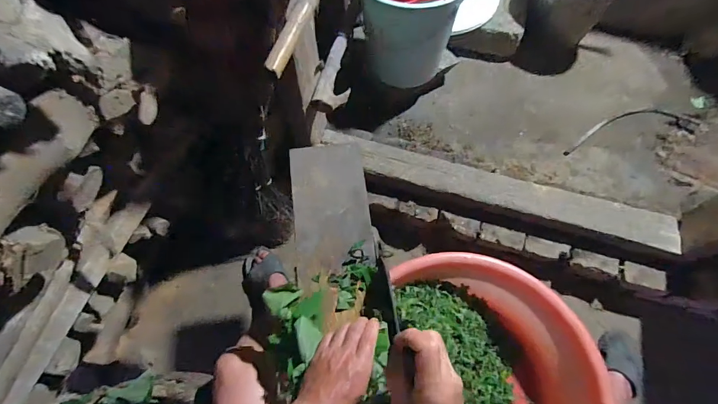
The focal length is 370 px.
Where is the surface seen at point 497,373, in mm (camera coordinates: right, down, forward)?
(355, 440, 941)

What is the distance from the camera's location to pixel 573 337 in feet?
2.781

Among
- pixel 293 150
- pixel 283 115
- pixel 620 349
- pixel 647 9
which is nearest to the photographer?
pixel 293 150

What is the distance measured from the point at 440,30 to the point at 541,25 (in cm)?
53.6

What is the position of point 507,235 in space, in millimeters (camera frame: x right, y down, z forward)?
(411, 94, 1027)

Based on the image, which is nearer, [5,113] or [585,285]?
[5,113]

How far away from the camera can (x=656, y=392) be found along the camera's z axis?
0.985 metres

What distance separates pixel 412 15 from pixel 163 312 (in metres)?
1.138

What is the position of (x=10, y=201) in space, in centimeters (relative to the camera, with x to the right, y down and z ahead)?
(-44.4, -0.1, 46.1)

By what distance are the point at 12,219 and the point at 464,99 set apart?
1.288 meters

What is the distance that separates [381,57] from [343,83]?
0.460 feet

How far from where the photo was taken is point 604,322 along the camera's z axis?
1013mm

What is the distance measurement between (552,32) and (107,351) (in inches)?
68.90

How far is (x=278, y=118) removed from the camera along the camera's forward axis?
0.841 m

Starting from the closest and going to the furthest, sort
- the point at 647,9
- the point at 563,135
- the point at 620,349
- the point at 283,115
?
the point at 283,115, the point at 620,349, the point at 563,135, the point at 647,9

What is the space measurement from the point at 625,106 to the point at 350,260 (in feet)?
4.319

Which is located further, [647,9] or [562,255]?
[647,9]

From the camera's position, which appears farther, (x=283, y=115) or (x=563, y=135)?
(x=563, y=135)

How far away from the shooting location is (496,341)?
0.984m

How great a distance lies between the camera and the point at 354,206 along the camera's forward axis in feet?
2.199

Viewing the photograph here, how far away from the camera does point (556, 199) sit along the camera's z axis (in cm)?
102.0

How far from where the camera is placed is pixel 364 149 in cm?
107.2

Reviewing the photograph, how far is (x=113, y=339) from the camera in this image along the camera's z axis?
85.4 cm
